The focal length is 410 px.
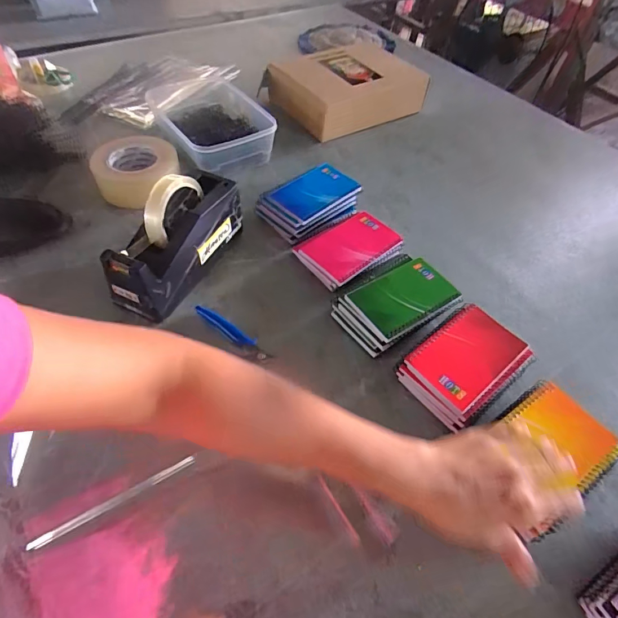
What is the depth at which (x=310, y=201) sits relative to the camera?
632 millimetres

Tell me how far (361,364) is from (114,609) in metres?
0.330

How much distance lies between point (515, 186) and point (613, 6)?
56.12 inches

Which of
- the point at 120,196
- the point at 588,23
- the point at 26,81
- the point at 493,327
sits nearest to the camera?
the point at 493,327

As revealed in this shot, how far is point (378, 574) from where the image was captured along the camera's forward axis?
0.362 metres

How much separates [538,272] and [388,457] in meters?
0.469

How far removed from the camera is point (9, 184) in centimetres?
71.7

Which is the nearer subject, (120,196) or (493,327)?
(493,327)

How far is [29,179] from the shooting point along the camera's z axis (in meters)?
0.722

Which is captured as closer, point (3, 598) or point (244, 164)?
point (3, 598)

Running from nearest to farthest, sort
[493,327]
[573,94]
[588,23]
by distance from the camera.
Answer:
1. [493,327]
2. [588,23]
3. [573,94]

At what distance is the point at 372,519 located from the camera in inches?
15.06

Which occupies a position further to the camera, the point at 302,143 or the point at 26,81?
the point at 26,81

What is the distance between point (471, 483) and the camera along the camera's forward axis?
0.969 feet

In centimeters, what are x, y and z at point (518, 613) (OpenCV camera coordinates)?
(18.0, 26.2, 35.0)

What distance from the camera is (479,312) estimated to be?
1.654ft

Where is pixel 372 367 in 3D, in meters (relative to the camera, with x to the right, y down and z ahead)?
(0.078, 0.072, 0.494)

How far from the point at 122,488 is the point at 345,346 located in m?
0.286

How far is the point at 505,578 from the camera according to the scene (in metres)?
0.364

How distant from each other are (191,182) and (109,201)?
0.218m

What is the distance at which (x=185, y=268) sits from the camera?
509 mm

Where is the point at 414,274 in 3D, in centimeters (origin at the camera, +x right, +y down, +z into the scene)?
(14.1, -4.6, 54.5)

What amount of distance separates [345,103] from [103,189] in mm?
512
